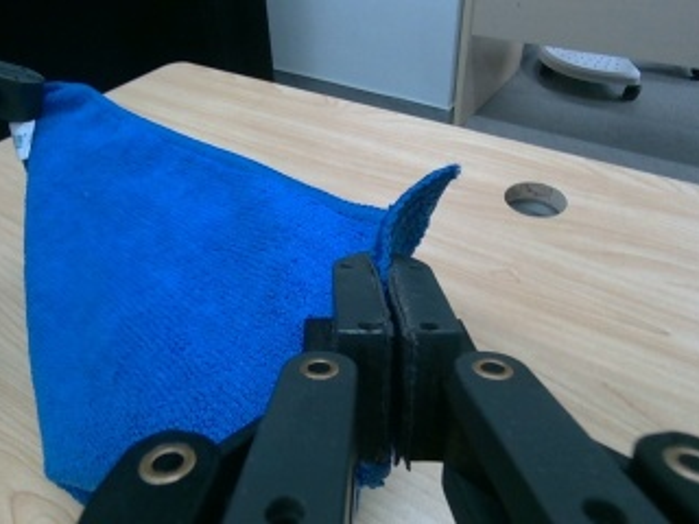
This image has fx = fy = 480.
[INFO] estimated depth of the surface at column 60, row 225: 7.9 inches
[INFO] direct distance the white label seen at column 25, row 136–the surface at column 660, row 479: 11.5 inches
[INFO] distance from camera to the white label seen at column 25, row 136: 9.5 inches
